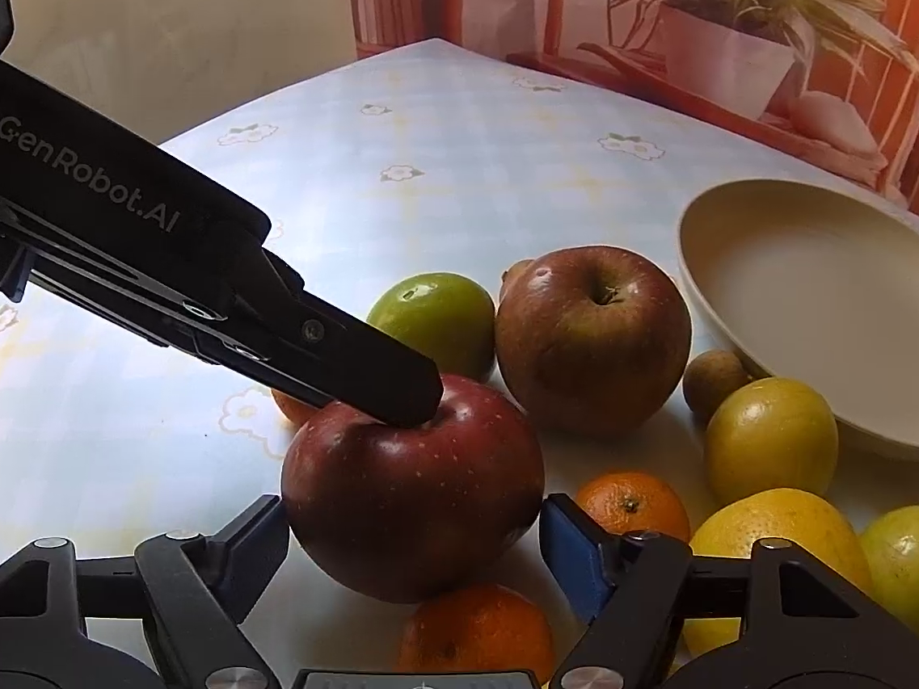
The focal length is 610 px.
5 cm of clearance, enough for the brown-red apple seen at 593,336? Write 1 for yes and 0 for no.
0
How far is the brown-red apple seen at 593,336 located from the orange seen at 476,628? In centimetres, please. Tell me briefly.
roughly 9.3 cm
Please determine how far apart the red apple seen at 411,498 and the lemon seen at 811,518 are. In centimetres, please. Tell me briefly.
Roughly 10.3 cm in a straight line.
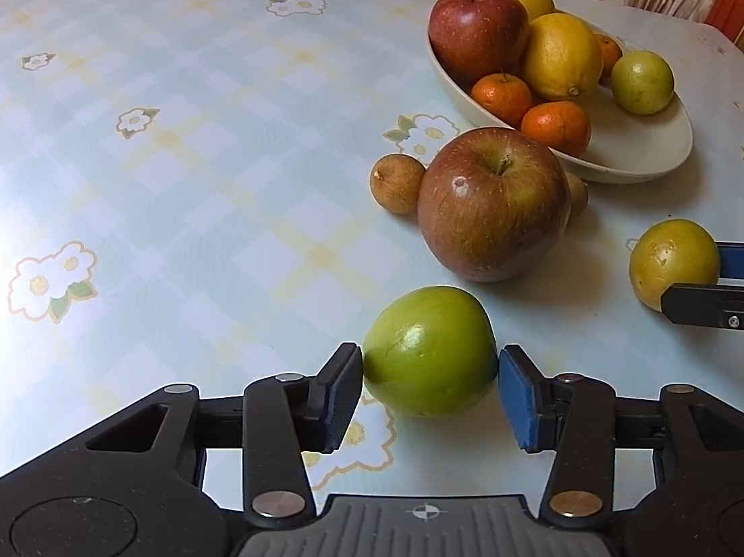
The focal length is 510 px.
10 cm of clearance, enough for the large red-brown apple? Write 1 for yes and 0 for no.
1
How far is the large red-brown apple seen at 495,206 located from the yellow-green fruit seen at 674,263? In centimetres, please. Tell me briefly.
roughly 9.6 cm
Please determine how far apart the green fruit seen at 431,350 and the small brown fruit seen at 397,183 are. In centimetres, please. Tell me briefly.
Roughly 9.6 cm in a straight line.
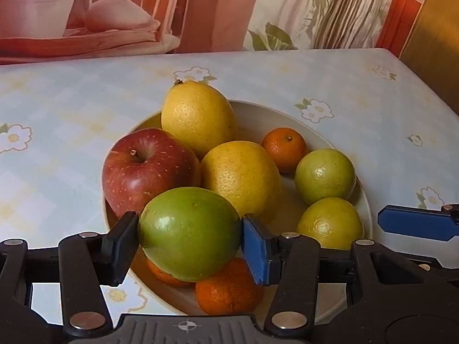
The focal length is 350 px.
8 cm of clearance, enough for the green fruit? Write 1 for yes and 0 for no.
1
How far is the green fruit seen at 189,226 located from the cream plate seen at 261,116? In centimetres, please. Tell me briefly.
roughly 18.2 cm
